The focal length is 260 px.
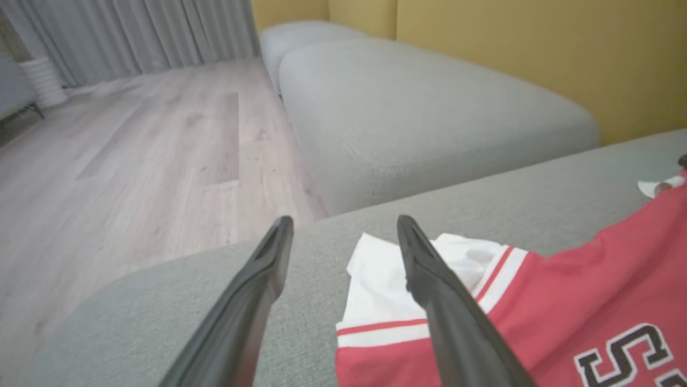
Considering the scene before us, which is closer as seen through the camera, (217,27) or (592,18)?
(592,18)

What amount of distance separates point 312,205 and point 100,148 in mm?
1305

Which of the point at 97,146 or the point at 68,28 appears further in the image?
the point at 68,28

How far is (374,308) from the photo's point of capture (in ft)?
0.616

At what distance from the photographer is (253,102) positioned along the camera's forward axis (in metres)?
1.692

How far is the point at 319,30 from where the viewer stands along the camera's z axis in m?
1.515

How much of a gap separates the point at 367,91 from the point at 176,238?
0.698 metres

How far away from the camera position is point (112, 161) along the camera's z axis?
121.2 centimetres

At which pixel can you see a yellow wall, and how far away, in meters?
(510, 48), 0.720 meters

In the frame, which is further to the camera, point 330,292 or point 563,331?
point 330,292

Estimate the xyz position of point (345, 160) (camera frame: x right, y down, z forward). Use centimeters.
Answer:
(0.4, -8.0, 47.5)

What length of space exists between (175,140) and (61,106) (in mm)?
1667

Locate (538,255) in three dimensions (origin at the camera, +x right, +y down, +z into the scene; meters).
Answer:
(0.161, 0.041, 0.212)

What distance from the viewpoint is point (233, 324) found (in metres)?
0.061

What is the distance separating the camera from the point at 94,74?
8.375 feet

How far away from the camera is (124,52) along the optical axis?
2.541 metres

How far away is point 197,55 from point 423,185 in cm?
327.9

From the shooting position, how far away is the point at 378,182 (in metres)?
0.424
